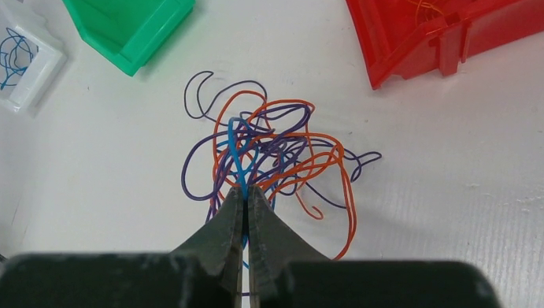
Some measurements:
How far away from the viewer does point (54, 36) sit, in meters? 0.544 m
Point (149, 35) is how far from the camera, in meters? 0.383 m
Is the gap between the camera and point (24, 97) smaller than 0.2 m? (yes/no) No
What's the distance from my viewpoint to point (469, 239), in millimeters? 247 mm
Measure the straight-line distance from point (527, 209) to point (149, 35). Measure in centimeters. 38.6 cm
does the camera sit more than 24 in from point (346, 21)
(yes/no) No
